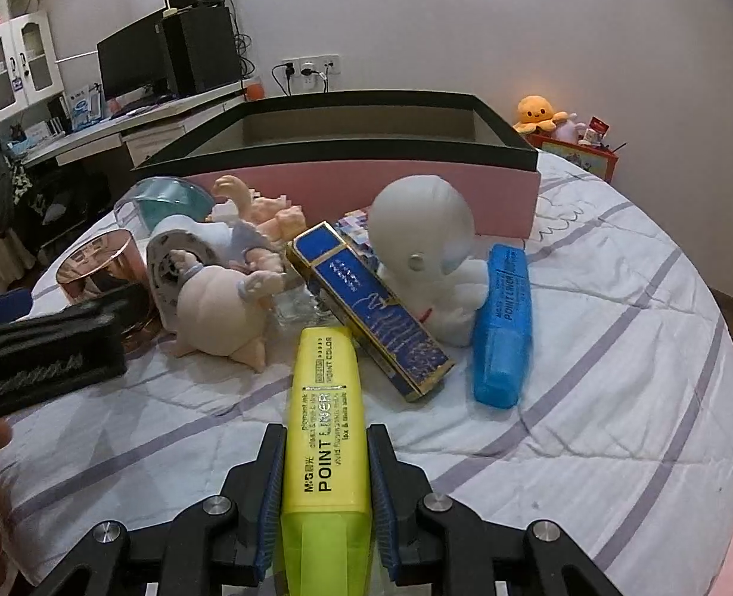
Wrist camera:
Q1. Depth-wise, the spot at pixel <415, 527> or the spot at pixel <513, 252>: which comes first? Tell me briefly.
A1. Should be the spot at pixel <415, 527>.

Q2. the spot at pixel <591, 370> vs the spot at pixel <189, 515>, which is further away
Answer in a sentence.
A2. The spot at pixel <591, 370> is further.

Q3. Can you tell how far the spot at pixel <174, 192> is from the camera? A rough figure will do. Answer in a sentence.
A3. Its depth is about 21 cm.

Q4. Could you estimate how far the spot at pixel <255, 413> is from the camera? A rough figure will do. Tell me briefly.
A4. About 13 cm from the camera.

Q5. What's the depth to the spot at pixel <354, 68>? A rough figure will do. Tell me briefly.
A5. 127 cm.

